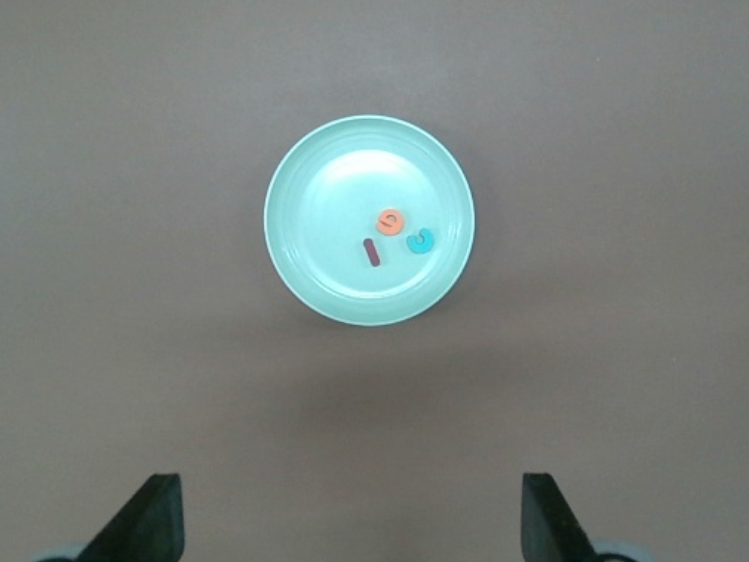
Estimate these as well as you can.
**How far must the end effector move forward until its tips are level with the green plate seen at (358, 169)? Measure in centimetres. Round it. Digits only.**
40

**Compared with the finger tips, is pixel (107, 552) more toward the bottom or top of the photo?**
bottom

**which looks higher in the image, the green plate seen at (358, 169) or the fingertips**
the green plate seen at (358, 169)

